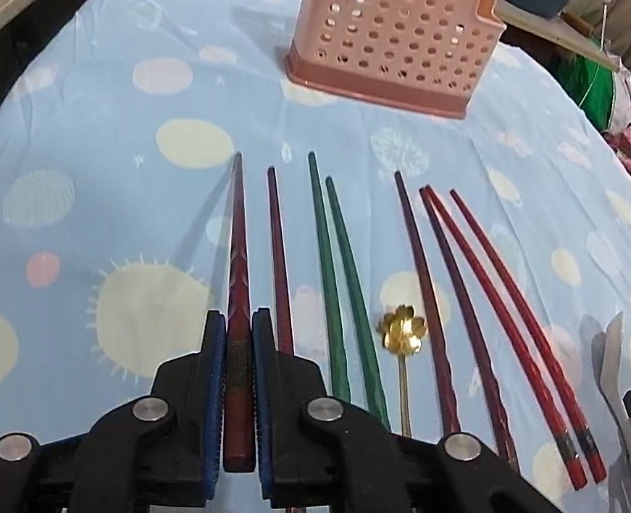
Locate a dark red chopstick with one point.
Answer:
[238, 272]

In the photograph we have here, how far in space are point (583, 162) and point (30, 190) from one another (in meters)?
0.538

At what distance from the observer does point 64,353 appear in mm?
183

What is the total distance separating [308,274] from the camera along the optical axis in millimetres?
252

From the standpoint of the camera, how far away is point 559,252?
1.084 feet

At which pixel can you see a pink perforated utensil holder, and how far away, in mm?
(395, 25), 332 mm

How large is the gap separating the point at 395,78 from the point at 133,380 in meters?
0.322

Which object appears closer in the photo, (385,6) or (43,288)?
(43,288)

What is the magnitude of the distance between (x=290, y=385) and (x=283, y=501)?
2.7 cm

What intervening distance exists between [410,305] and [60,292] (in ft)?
0.634

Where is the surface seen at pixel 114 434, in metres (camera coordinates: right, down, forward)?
(-0.034, 0.032, 0.068)

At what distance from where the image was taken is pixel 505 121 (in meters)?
0.443

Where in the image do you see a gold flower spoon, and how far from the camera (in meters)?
(401, 330), 0.234 meters

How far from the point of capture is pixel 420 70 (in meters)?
0.368

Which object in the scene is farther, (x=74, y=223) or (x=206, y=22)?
(x=206, y=22)

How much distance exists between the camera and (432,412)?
22.1cm

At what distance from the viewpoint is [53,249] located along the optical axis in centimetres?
21.1

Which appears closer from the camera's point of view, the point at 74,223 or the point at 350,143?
the point at 74,223

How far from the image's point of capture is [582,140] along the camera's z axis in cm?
48.9

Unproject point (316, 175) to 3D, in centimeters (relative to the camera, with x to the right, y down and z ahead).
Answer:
(0.1, -5.5, 30.2)
